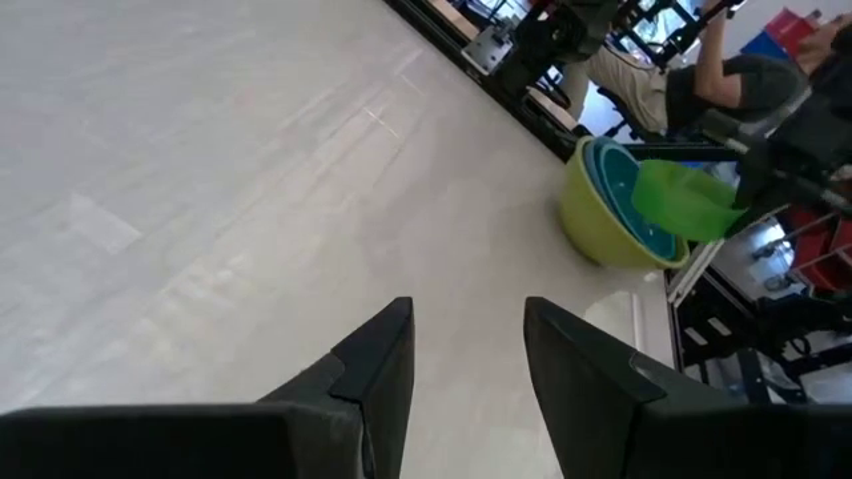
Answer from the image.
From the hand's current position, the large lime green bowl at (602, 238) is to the right.
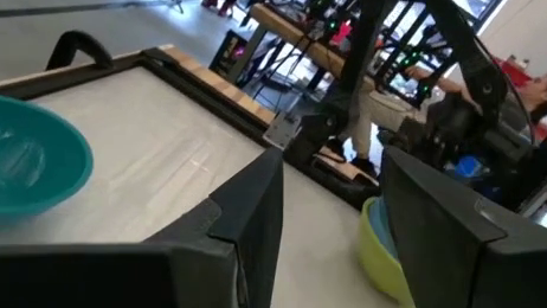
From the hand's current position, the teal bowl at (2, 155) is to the left.
